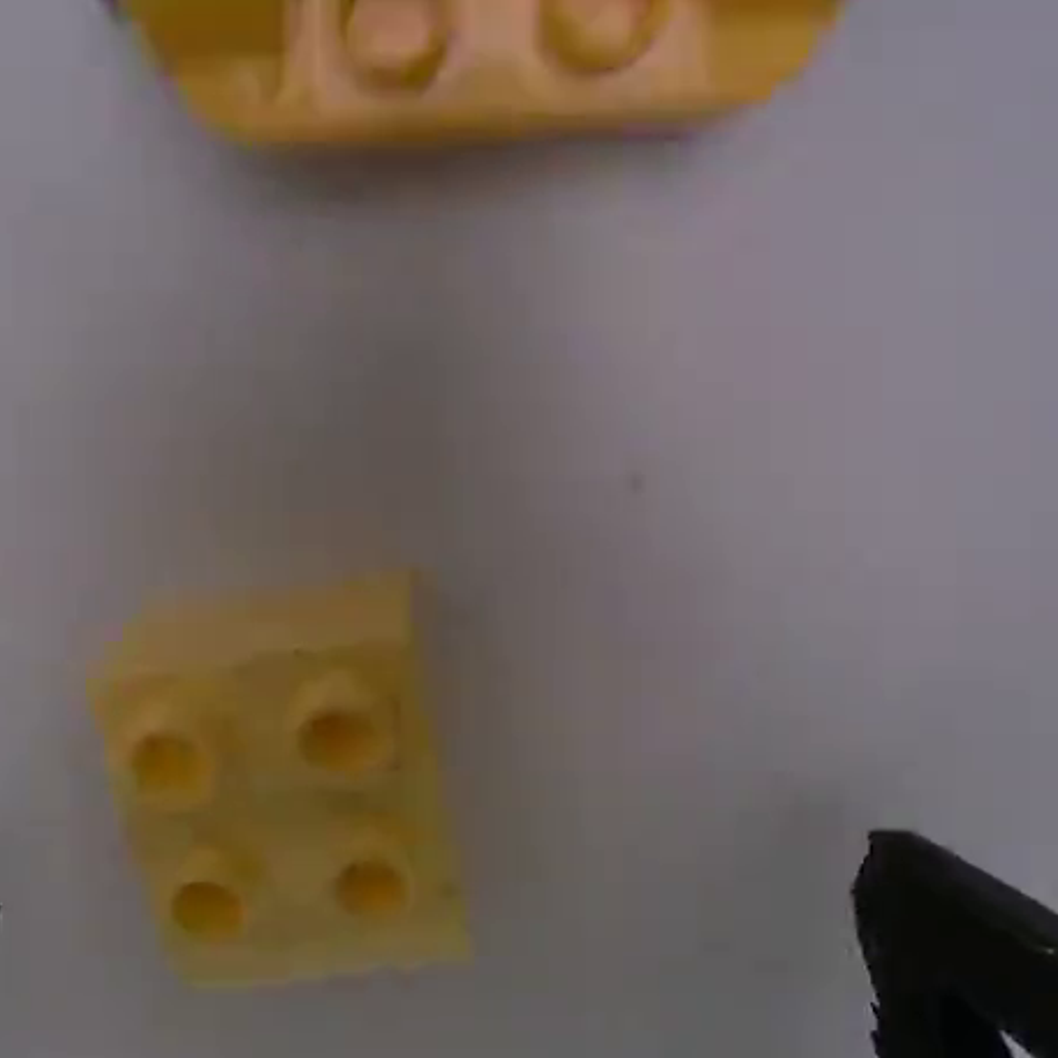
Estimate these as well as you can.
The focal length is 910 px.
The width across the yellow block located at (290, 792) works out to 3.2 cm.
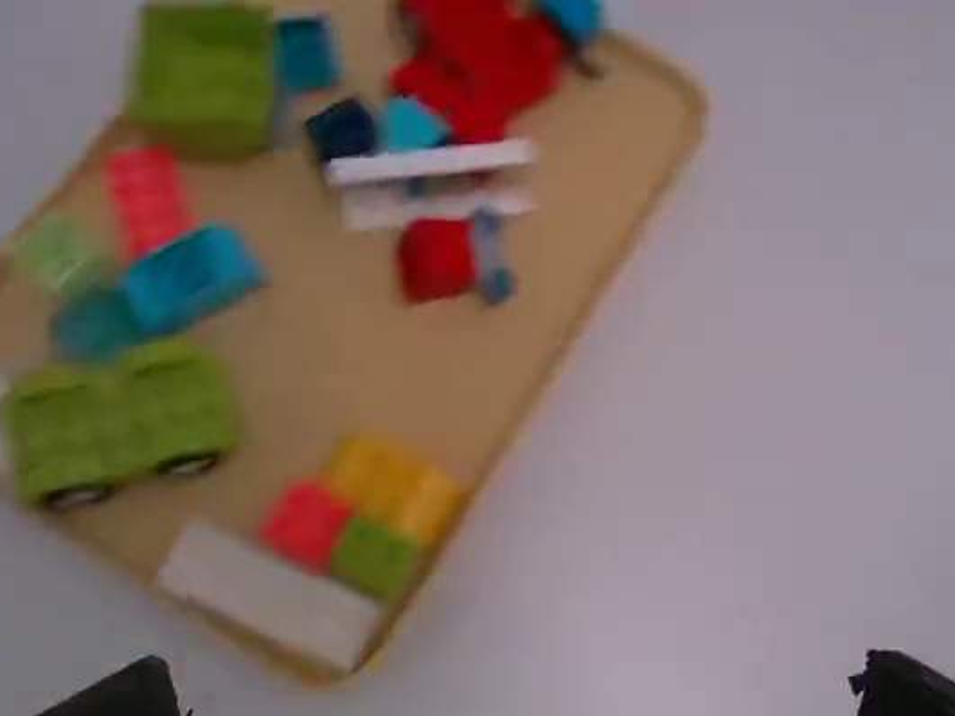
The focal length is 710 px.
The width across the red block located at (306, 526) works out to 3.2 cm.
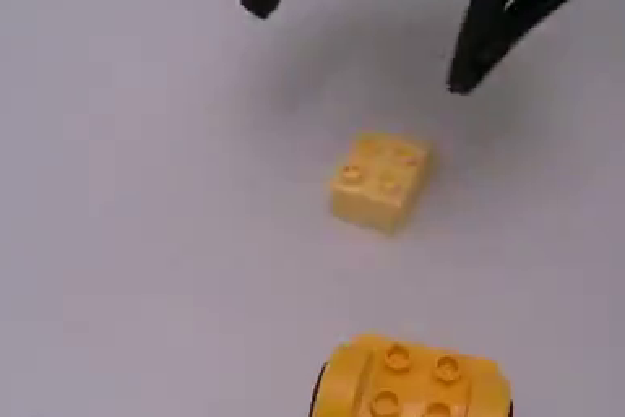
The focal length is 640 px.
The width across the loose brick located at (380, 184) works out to 3.5 cm.
